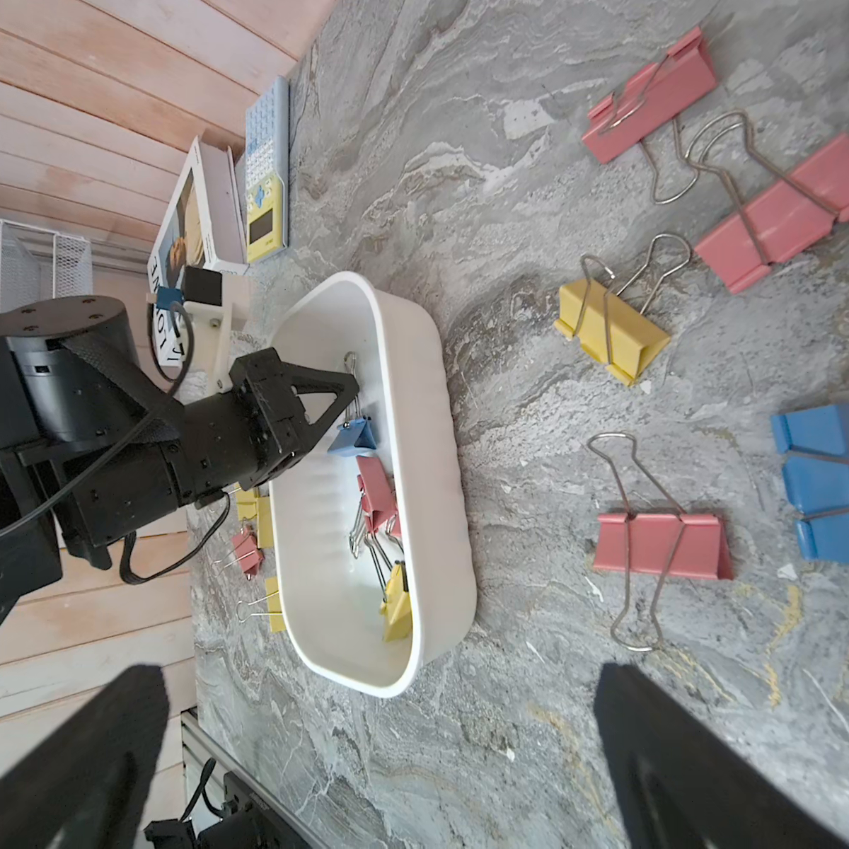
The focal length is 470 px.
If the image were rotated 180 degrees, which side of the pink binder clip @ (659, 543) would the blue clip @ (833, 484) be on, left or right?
Left
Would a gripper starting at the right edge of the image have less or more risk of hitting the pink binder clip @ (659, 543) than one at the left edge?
More
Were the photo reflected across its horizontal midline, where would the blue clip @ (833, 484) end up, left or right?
Right
